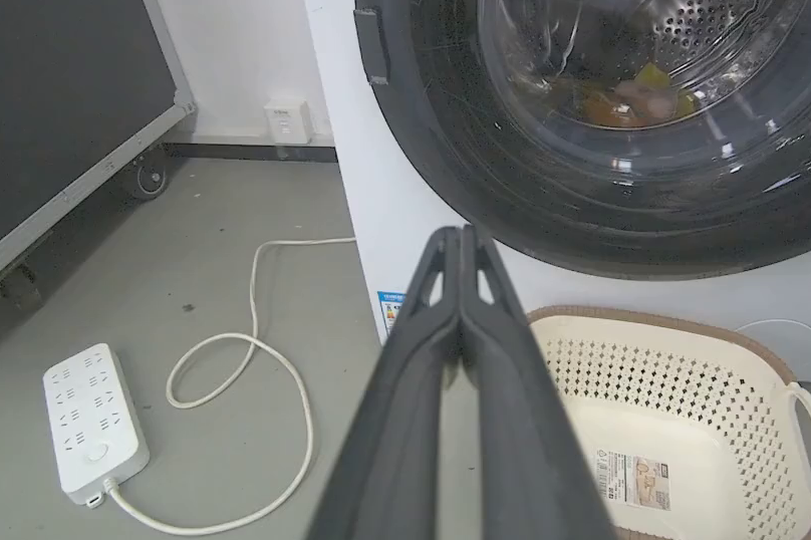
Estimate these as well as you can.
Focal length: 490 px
With pixel x increasing to the right, is the white power strip's x-coordinate minus the image centre's x positive or negative? Answer in JSON.
=> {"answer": "negative"}
If you stood where the camera is, facing the same way, which way, right or left, would you turn your head to look straight at the white power strip? Answer in JSON.
=> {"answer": "left"}
If the image were flipped top to bottom before planning, on which side, right or left, would the big white front-loading washing machine at <678, 62> appear? Answer in JSON.
=> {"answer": "right"}
